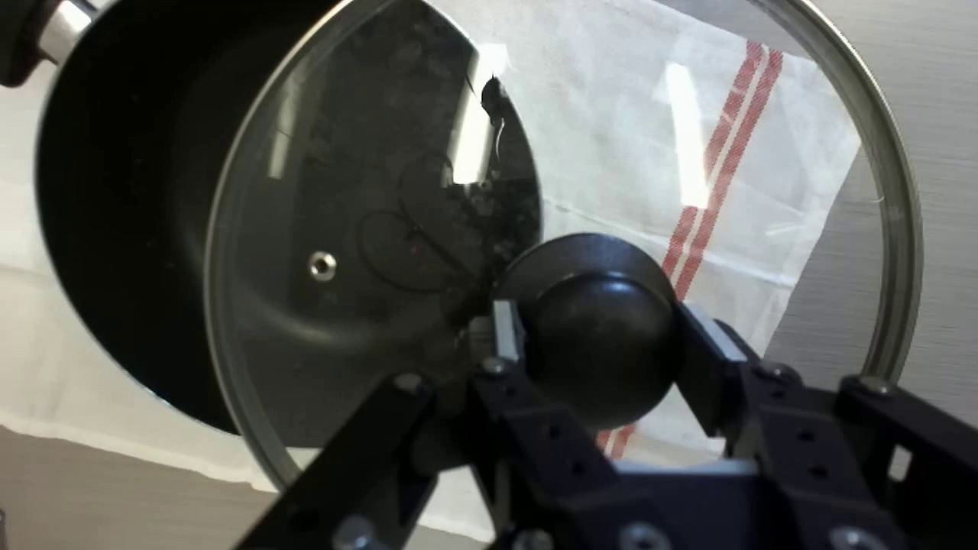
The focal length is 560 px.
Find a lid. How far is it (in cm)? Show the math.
Position in the image: (470, 128)
Opposite edges: (208, 261), (899, 141)
Apparent span = √((899 − 208)² + (261 − 141)²) = 701 px
Actual span ≈ 24.0 cm
Distance from the camera = focal length × actual span / apparent span = 560 × 24.0 / 701 = 19.2 cm
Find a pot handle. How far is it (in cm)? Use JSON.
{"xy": [42, 24], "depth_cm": 25.4}
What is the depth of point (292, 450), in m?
0.213
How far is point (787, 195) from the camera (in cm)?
37.0
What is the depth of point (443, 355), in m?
0.206
